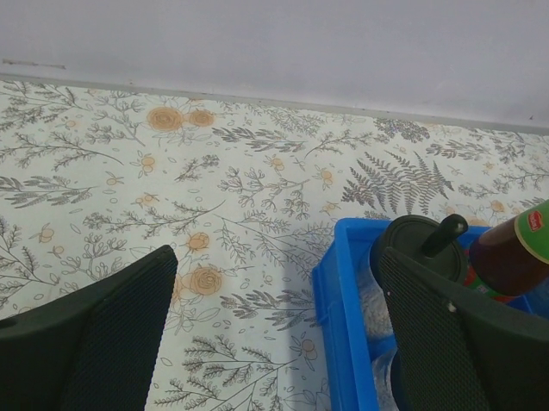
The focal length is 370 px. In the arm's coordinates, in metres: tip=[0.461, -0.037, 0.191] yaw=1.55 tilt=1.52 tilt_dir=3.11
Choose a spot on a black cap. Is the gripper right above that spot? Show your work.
Black cap: at (421, 238)
Where the gripper would land: (230, 366)
Error right in the picture ~ 0.111 m
Error up in the picture ~ 0.060 m
Picture right, in the arm's axes = (cos(yaw), sin(yaw)) = (cos(1.55), sin(1.55)) = (0.021, 1.000)
Picture up, in the arm's axes = (-sin(yaw), cos(yaw)) = (-1.000, 0.021)
Move = error right * picture right + error up * picture up = 0.111 * (0.021, 1.000) + 0.060 * (-1.000, 0.021) = (-0.058, 0.112) m
Goal = tip + move = (0.461, -0.037) + (-0.058, 0.112) = (0.403, 0.075) m
Length of the move = sqrt((-0.058)**2 + 0.112**2) = 0.126 m
Lined up (within 0.02 m)? 0.126 >= 0.02, so no
